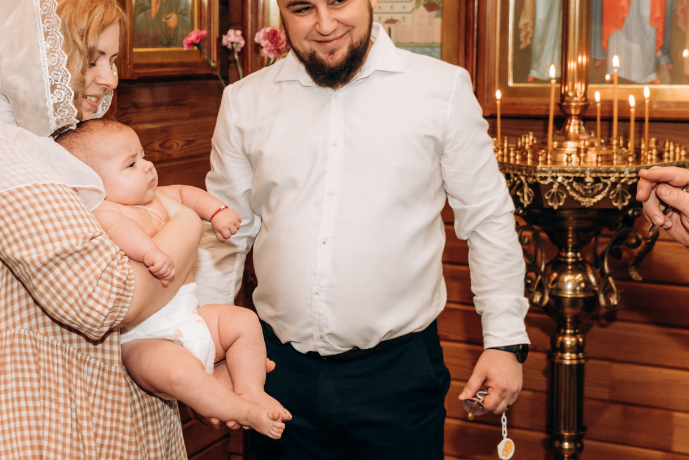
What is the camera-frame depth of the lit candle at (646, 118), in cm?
257.4
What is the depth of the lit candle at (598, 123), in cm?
260.4
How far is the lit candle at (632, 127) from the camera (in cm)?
236.7
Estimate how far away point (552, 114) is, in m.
2.666
